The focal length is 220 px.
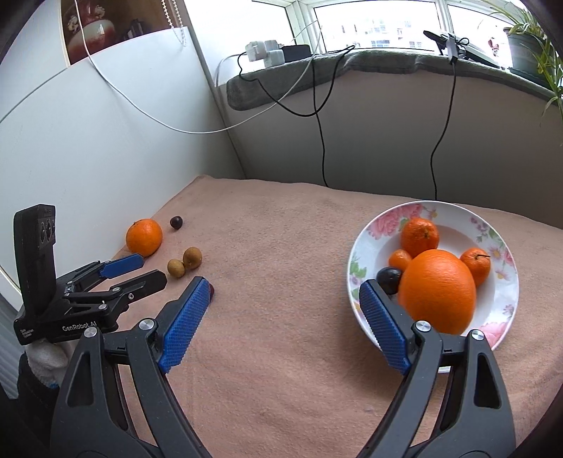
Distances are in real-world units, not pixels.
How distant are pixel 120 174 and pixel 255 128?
324 millimetres

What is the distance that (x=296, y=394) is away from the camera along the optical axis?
0.134 m

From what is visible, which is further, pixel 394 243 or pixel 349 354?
pixel 394 243

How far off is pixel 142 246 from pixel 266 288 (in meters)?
0.231

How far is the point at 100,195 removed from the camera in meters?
0.293

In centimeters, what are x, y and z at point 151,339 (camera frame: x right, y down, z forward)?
(-5.0, 4.5, 6.3)

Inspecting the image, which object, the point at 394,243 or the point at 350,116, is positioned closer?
the point at 394,243

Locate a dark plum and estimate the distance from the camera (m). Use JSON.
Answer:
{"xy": [388, 275], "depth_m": 0.163}

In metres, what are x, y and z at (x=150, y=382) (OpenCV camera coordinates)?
(-0.039, 0.047, 0.042)

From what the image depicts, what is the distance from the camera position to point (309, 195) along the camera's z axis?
32.2 centimetres

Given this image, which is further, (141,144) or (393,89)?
(141,144)

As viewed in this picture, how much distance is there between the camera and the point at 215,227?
32.9cm

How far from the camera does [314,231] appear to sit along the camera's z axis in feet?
0.876

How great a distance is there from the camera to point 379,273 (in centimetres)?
17.3

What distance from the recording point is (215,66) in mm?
434

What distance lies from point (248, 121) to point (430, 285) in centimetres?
50.0

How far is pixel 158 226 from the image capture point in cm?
34.2

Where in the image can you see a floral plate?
[500,310]

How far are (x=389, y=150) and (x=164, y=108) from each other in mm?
469
